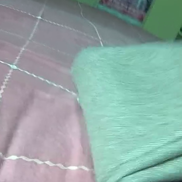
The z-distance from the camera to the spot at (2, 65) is 29 cm.
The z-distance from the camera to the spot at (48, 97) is 27 cm.
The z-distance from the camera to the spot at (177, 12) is 208 cm.
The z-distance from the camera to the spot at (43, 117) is 23 cm.
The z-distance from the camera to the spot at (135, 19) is 206 cm.
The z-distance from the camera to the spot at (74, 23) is 68 cm.
